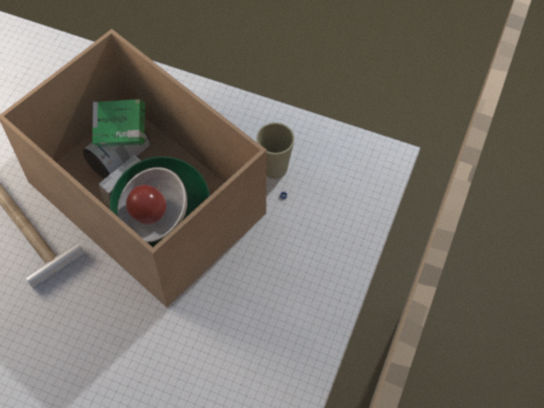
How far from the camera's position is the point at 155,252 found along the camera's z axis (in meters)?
1.368

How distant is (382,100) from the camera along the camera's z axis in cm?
275.4

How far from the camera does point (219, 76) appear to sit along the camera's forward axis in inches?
110.14

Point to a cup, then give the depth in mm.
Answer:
[276, 143], 1666 mm

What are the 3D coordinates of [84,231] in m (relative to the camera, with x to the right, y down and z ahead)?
(-0.345, 0.051, 1.614)

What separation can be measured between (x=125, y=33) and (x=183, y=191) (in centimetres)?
146.2

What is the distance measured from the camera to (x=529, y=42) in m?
2.873

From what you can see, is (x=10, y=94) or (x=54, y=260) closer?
(x=54, y=260)

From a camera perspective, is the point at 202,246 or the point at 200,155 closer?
the point at 202,246

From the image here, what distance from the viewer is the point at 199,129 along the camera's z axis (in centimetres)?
158.6

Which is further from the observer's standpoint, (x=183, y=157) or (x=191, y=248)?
(x=183, y=157)

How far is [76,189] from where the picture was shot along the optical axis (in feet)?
4.709

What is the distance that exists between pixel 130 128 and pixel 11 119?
0.208 meters

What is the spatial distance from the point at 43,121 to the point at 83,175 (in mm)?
145

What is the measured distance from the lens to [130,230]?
4.527 feet

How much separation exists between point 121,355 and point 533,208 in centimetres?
149.4

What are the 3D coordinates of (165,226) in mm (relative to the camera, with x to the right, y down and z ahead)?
(-192, 40, 1575)

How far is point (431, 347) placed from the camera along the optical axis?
2359 millimetres
